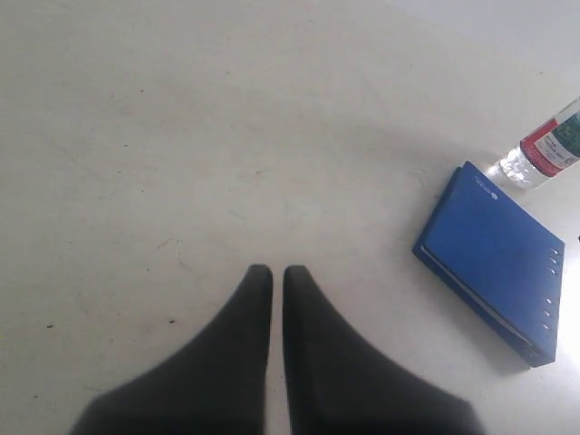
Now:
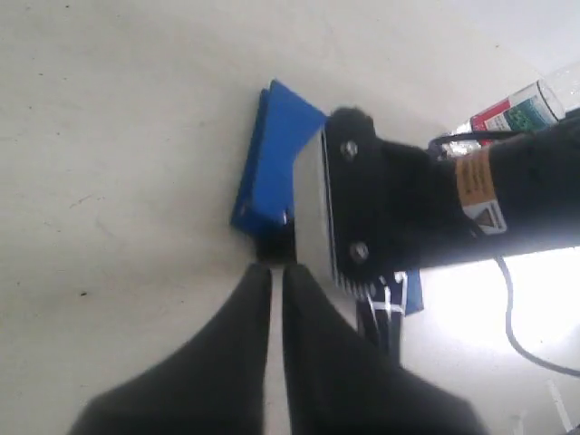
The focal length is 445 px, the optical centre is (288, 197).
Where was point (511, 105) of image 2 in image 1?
[558, 123]
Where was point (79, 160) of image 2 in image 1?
[160, 211]
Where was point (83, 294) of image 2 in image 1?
[171, 321]
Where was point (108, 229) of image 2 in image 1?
[187, 266]
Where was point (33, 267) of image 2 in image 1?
[129, 301]
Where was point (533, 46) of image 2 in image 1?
[578, 68]
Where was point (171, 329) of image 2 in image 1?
hidden
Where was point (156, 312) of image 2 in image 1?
hidden
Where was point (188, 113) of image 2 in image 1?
[245, 165]
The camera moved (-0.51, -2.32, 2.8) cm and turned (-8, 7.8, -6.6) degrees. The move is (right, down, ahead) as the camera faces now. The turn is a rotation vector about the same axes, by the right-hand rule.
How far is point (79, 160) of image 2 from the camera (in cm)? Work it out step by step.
Match in image 1: (160, 211)
Lens distortion: small
With the camera's turn undone = (160, 211) rotated by (8, -7.8, 6.6) degrees = (93, 128)
Disparity in y = 128 - 160 = -32 px
Pixels from centre = 128 - 197 = -69 px
Depth = (focal length × move down - pixels from centre × move ahead) / disparity = (445 × (-2.32) - (-69) × 2.8) / (-32) = (-1032.4 - (-193.2)) / (-32) = -839.2 / (-32) = 26.2 cm
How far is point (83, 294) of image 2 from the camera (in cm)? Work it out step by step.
Match in image 1: (171, 321)
Lens distortion: small
With the camera's turn undone = (171, 321) rotated by (8, -7.8, 6.6) degrees = (97, 243)
Disparity in y = 243 - 294 = -51 px
Pixels from centre = 243 - 197 = 46 px
Depth = (focal length × move down - pixels from centre × move ahead) / disparity = (445 × (-2.32) - 46 × 2.8) / (-51) = (-1032.4 - 128.8) / (-51) = -1161.2 / (-51) = 22.8 cm
